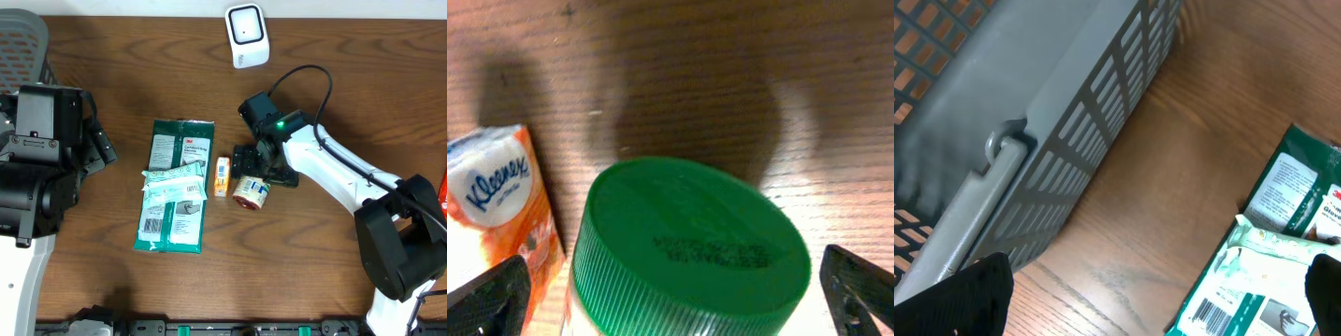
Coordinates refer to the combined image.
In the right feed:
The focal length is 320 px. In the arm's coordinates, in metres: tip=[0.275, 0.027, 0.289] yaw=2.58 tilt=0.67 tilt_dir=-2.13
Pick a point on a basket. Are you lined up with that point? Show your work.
Basket: pixel (1065, 109)
Where the gripper would land, going straight down: (1154, 240)
Gap right in the picture ≈ -0.039 m
Gap up in the picture ≈ 0.063 m
Picture right, in the arm's axes = (cos(yaw), sin(yaw)) = (cos(2.58), sin(2.58)) = (-0.846, 0.533)
Picture up, in the arm's axes = (-sin(yaw), cos(yaw)) = (-0.533, -0.846)
Move = gap right × picture right + gap up × picture up = -0.039 × (-0.846, 0.533) + 0.063 × (-0.533, -0.846) = (-0.001, -0.074) m
Goal = tip + move = (0.275, 0.027) + (-0.001, -0.074) = (0.274, -0.047) m
Distance to move = √((-0.001)² + (-0.074)²) = 0.074 m
Lined up (within 0.02 m)? 0.074 ≥ 0.02, so no
